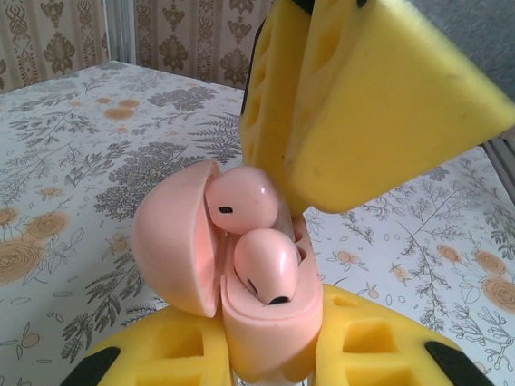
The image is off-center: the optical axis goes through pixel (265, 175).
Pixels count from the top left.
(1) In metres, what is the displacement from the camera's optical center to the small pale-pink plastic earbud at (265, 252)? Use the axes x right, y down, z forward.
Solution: 0.000, 0.014, 0.065
